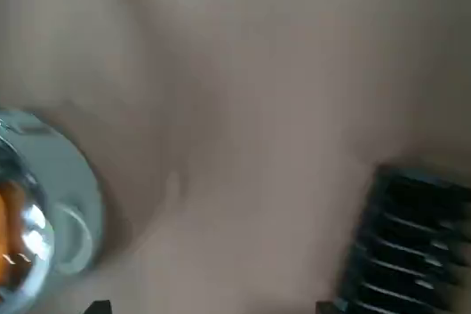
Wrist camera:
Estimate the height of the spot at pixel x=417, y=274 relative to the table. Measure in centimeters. 3.9
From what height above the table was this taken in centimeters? 46.6
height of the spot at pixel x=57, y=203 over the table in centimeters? 10.5
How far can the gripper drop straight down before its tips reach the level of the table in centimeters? 31.9
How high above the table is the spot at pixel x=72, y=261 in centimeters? 7.3
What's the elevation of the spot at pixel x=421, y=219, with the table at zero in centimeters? 3.3
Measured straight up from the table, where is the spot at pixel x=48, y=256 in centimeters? 13.1
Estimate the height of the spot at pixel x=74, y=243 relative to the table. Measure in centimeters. 7.2
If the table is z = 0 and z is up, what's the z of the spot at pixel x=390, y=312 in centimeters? 4.5
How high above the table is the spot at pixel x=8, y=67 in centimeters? 0.0
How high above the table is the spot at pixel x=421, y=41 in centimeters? 0.0
